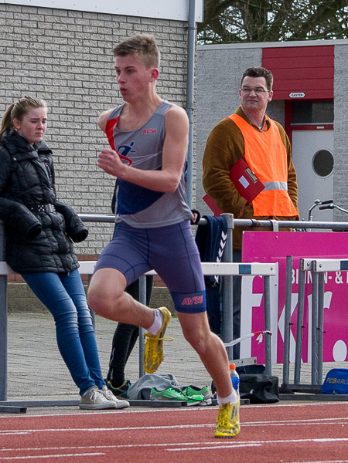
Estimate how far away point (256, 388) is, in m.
16.844
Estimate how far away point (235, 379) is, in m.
15.367
